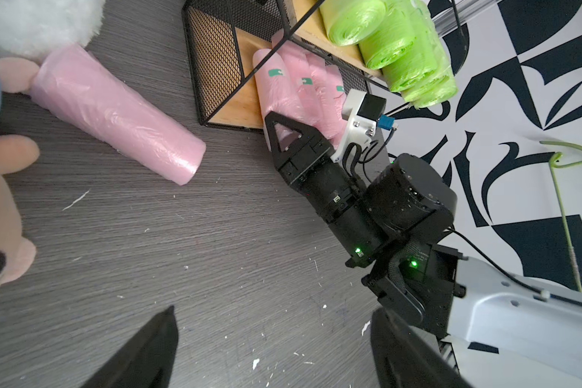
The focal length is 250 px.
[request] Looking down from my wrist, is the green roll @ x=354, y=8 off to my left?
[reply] Nope
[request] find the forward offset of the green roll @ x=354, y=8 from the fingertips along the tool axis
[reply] Approximately 7.2 in
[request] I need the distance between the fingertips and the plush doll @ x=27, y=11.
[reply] Approximately 9.3 in
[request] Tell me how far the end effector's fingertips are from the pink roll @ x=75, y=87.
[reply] Approximately 8.5 in
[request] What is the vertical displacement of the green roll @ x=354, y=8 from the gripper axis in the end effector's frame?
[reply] Up: 4.5 in
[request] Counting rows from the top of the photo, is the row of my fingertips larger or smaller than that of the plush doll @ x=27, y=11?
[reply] Larger
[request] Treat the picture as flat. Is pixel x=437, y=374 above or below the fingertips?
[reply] Below
